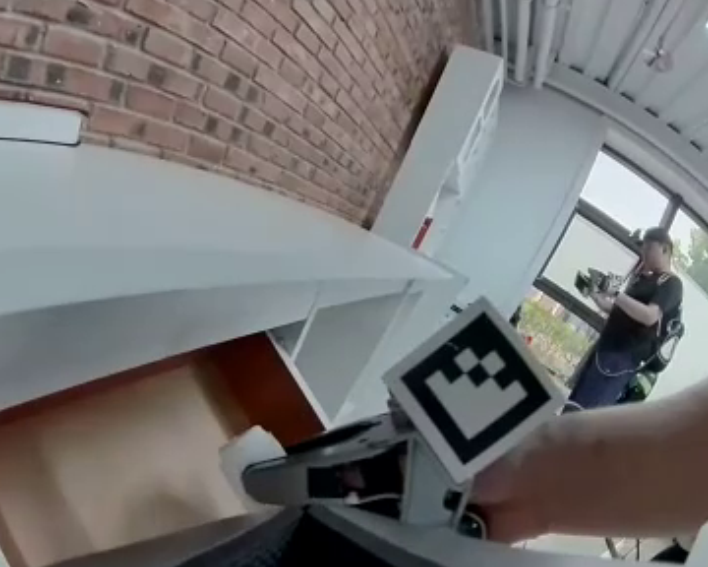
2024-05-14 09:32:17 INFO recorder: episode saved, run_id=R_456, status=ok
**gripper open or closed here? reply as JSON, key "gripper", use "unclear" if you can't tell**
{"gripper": "unclear"}

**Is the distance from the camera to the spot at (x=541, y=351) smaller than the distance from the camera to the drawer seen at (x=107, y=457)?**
No.

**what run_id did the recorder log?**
R_456

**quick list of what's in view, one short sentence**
A brick wall, white furniture, a drawer, a square black-and-white marker, a forearm, a person and windows.

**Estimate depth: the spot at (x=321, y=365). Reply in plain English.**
It's about 88.1 cm away.

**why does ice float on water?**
Ice is less dense than liquid water because its molecules form an open crystal lattice.

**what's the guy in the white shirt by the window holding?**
His shirt is black; looks like camera-like gear

